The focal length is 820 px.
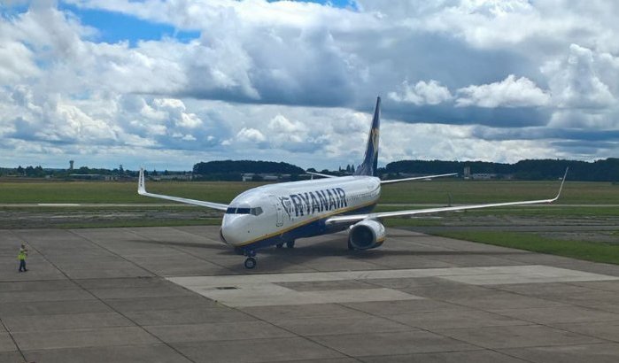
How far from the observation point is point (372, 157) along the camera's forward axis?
6856 cm

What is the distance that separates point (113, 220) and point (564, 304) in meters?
50.4

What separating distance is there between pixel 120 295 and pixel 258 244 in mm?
9899

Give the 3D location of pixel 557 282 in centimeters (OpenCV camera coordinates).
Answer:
(1075, 440, 3562)

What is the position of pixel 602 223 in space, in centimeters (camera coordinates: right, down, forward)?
(2567, 368, 7194)

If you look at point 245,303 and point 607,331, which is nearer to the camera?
point 607,331

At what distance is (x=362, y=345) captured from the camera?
73.9 ft

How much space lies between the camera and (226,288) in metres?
33.5

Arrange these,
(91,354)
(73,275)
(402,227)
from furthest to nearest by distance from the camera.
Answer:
(402,227), (73,275), (91,354)

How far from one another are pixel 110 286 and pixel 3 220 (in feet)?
138

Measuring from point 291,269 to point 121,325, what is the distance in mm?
15331

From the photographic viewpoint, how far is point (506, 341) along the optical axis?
23.2 m

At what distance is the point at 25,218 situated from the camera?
74125 mm

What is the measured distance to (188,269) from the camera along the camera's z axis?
39375 mm

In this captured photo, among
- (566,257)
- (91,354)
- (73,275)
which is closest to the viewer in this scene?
(91,354)

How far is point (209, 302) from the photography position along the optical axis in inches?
1179

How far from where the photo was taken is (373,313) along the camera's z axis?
27.7 metres

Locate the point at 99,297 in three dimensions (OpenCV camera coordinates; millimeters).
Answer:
(-7869, 4366, 30797)

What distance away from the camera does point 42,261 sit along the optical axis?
42062 millimetres

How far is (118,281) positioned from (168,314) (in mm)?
8561

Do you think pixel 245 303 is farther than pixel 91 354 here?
Yes

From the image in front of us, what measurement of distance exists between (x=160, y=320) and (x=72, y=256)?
65.4ft
